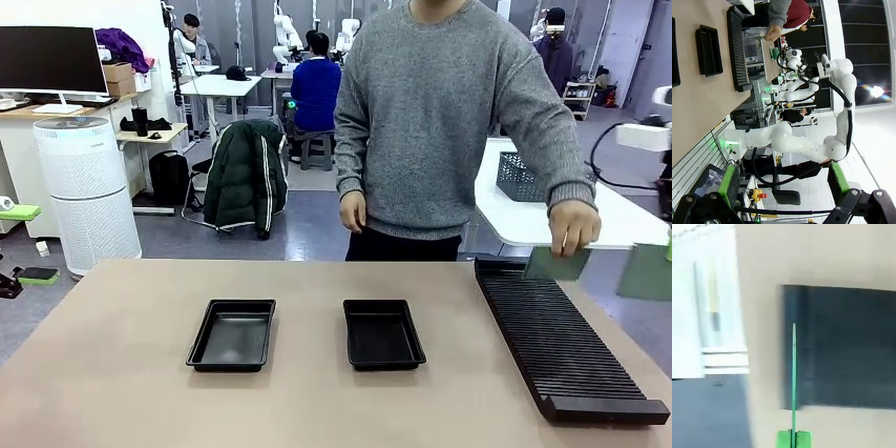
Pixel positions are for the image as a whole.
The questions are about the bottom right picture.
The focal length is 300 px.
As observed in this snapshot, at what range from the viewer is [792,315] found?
1.304 feet

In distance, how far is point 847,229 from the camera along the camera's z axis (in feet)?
1.366

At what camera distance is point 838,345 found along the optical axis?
0.421 meters

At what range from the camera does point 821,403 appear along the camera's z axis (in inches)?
17.15

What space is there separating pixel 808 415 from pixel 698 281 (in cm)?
35.4

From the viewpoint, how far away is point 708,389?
4.765 feet

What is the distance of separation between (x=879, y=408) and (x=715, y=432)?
1246 millimetres

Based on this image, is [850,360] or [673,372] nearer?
[850,360]

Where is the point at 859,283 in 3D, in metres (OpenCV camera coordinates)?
(0.112, -0.080, 0.426)

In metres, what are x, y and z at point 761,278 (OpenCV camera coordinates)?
(-0.034, -0.088, 0.442)

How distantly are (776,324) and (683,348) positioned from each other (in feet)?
0.858

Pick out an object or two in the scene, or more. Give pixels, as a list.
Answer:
- BCB [793,370]

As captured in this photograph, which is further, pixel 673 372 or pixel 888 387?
pixel 673 372

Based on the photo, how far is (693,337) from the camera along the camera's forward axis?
1.984ft

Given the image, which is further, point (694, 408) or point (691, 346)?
point (694, 408)

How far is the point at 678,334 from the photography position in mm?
599

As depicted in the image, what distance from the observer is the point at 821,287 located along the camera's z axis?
413mm

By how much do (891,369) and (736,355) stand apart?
1.068 ft
